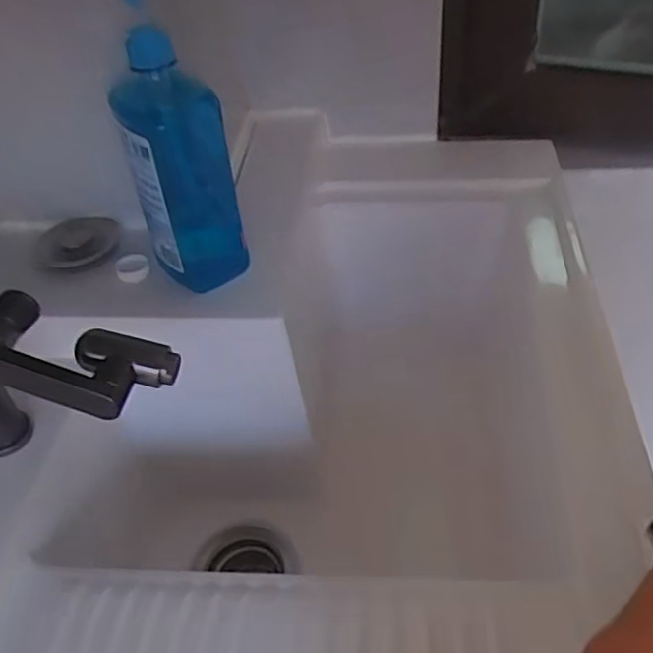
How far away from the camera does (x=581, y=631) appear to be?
0.458m

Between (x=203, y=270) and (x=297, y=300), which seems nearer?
(x=203, y=270)

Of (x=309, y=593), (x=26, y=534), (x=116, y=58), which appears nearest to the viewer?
(x=309, y=593)

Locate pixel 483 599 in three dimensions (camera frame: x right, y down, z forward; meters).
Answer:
(0.110, 0.192, 0.474)

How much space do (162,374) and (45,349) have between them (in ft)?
0.649

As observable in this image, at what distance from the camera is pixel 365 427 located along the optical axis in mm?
839

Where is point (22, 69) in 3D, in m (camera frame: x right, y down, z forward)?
(-0.265, -0.224, 0.588)

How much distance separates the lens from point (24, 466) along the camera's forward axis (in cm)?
65.1

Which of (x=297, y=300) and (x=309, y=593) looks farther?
(x=297, y=300)

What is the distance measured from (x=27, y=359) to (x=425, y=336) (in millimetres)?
516

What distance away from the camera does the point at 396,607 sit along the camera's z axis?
477 millimetres

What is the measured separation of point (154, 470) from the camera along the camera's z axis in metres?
0.692

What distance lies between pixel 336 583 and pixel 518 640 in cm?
13.1

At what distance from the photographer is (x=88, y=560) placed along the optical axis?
0.686m

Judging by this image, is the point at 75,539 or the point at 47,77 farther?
the point at 75,539

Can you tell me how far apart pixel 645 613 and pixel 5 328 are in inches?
19.69

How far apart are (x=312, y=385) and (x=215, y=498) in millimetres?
190

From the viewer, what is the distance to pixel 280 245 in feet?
2.615

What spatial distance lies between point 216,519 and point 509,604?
35.1cm

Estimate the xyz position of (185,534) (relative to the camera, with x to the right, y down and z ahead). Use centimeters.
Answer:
(-15.0, 22.2, 71.9)

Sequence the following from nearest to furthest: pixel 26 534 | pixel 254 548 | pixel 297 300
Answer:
pixel 26 534, pixel 254 548, pixel 297 300

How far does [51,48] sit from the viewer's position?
0.569 meters

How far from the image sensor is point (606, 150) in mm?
867
